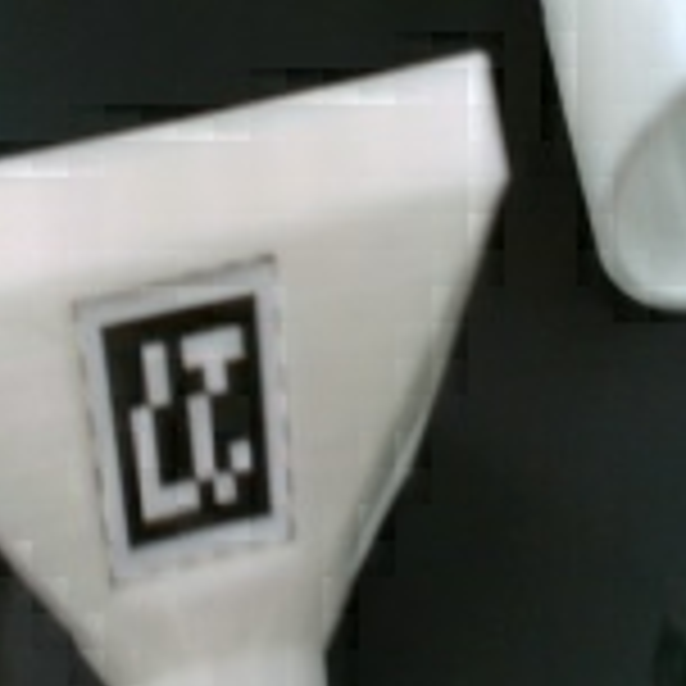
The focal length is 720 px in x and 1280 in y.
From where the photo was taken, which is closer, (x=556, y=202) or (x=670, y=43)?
(x=670, y=43)

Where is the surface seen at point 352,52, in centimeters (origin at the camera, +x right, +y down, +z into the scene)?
(0.3, -4.9, 21.5)

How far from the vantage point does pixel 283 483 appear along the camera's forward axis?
98 mm

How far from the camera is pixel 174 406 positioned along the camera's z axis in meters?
0.092

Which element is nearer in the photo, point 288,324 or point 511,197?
point 288,324

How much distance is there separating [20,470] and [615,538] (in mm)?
125

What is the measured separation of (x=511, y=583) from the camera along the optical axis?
0.159 meters

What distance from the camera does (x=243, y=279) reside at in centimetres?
8.9

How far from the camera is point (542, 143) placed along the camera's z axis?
20.2 cm

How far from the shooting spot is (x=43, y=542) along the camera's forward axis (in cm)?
9.5

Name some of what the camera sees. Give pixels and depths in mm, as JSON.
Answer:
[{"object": "shade", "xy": [679, 61], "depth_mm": 148}]

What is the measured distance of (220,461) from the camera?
9.5cm

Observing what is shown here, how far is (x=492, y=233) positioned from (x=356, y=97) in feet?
0.357

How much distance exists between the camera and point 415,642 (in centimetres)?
15.4

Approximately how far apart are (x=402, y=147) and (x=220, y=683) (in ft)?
0.167

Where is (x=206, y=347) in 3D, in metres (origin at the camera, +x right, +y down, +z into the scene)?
(-0.017, 0.000, 0.090)

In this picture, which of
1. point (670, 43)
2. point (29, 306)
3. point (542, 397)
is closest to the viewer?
point (29, 306)

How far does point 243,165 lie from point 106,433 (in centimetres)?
2.7
